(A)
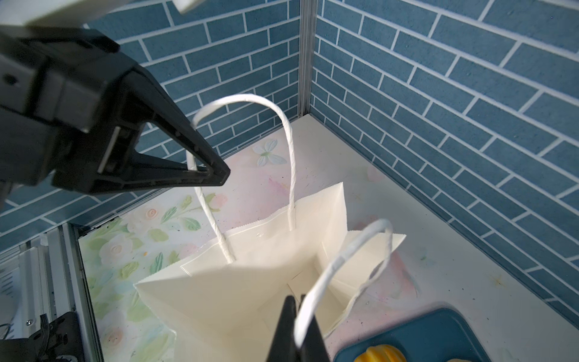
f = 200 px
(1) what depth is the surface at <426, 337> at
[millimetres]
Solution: About 377 mm.
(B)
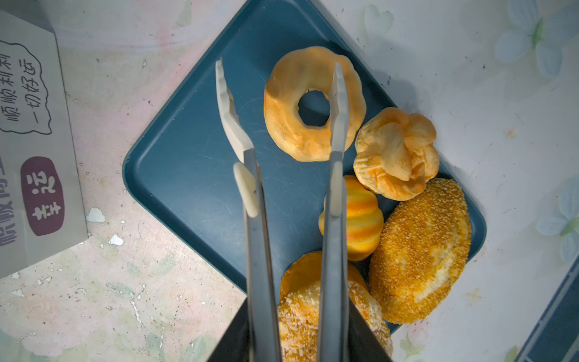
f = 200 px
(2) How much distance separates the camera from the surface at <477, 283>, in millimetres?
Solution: About 289 mm.
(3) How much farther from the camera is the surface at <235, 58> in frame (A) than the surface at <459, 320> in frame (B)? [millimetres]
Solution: 196 mm.
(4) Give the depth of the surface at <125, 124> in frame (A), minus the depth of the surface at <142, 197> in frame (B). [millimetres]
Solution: -136 mm.
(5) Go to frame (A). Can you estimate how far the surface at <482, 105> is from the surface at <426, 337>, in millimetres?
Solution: About 401 mm.
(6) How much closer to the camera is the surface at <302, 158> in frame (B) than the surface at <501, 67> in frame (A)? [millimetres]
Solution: 105 mm.
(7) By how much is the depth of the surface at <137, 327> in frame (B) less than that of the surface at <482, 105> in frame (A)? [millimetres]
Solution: 80 mm.
